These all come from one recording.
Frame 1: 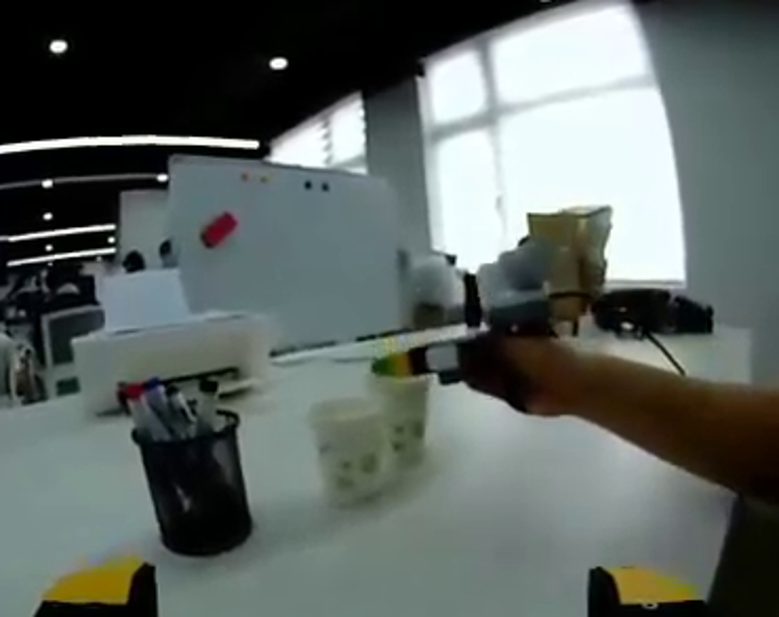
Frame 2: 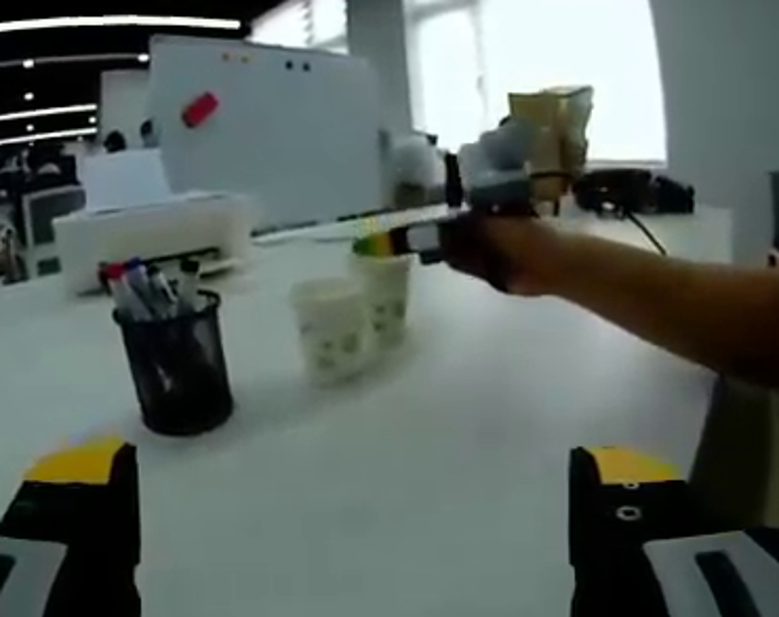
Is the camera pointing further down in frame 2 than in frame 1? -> Yes
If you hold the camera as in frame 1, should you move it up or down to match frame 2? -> Down
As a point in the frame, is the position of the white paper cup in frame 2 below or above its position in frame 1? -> Above
